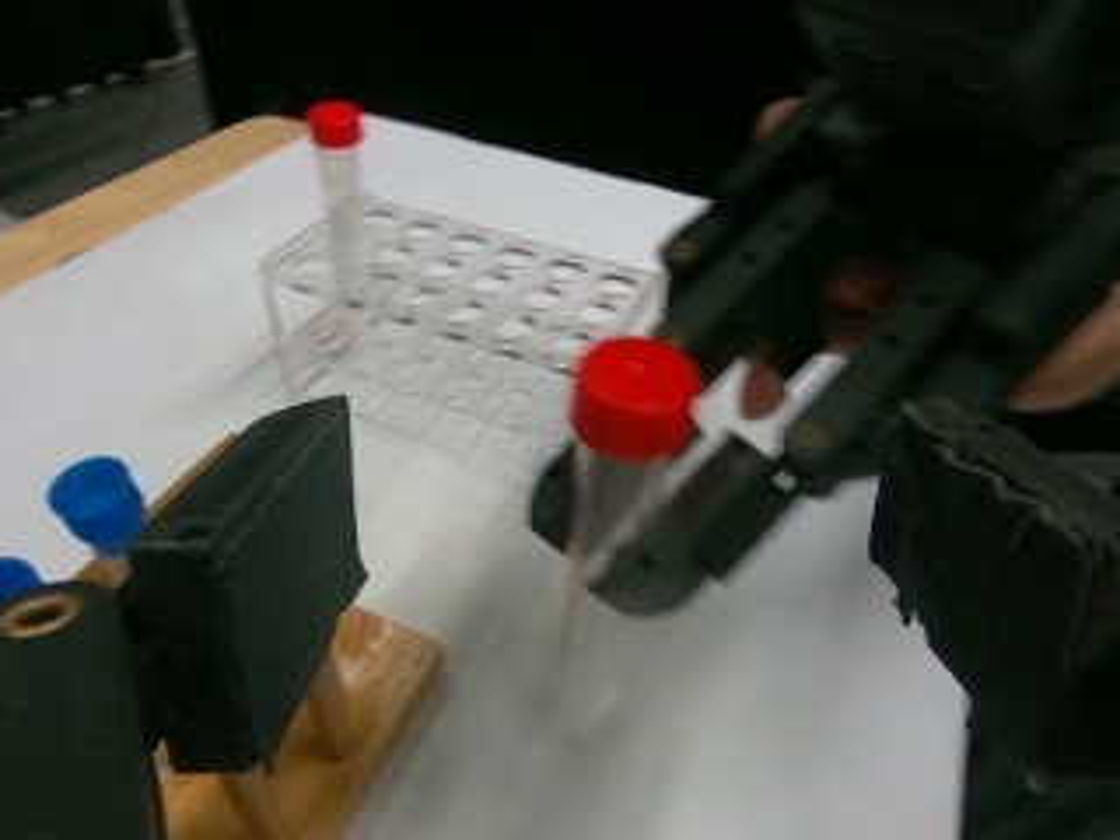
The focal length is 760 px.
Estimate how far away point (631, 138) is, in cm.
100.8
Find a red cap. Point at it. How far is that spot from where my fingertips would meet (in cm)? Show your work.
Where the fingertips would meet: pixel (610, 471), depth ~ 11.4 cm
Red cap: pixel (635, 372), depth ~ 12.5 cm
Ahead = object depth - fingertip depth = 12.5 - 11.4 = 1.1 cm
Right of the fingertips ~ 0.5 cm
Down from the fingertips ~ -1.5 cm
Total distance = sqrt(ahead**2 + right**2 + down**2) = sqrt(1.1**2 + 0.5**2 + (-1.5)**2) = 1.9 cm
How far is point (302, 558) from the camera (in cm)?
8.5
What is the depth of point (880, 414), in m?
0.14
